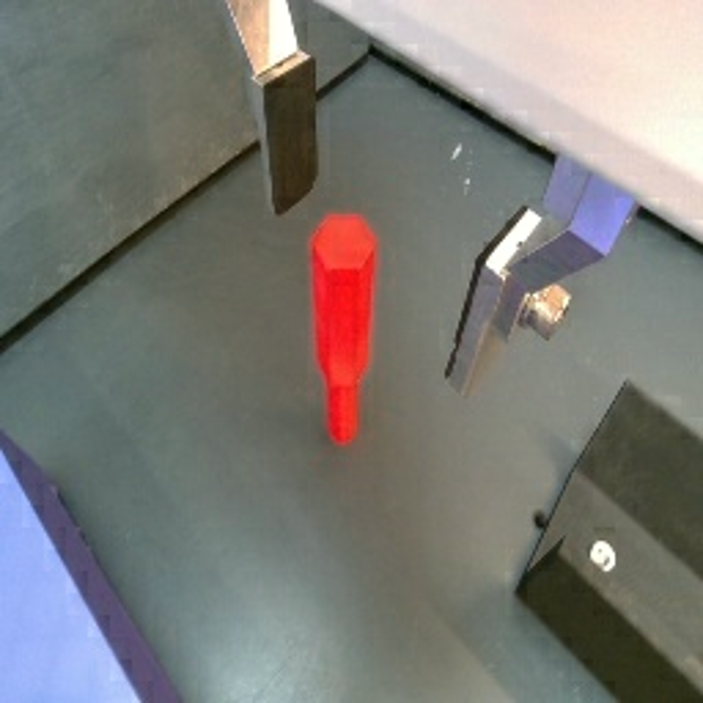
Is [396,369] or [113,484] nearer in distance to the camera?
[113,484]

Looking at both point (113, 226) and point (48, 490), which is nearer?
point (48, 490)

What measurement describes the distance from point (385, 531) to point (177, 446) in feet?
0.365

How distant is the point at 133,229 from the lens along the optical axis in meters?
0.280

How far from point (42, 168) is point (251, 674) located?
0.240 metres

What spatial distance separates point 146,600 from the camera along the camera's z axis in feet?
0.622

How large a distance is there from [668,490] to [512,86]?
192 millimetres

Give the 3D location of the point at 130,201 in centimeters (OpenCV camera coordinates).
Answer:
(-13.9, -7.5, 27.8)

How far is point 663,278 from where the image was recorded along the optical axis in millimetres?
279

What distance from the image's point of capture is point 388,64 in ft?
1.286

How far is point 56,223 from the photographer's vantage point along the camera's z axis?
0.837 feet

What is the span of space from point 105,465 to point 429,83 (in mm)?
338

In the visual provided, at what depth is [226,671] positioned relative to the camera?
178 mm

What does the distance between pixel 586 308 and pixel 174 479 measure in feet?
0.825

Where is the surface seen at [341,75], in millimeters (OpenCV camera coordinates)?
(-1, -184, 376)

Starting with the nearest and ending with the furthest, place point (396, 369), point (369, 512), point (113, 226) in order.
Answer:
point (369, 512)
point (396, 369)
point (113, 226)

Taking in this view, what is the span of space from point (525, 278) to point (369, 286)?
0.062 m

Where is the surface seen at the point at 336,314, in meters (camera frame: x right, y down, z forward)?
(-0.002, -0.011, 0.155)

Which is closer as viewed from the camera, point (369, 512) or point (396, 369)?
point (369, 512)

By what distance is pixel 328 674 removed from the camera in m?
0.178

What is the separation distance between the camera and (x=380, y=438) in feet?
0.741

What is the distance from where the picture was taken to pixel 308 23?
35.1 centimetres

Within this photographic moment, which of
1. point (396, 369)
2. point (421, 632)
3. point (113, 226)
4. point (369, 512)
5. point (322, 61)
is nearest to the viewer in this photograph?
point (421, 632)
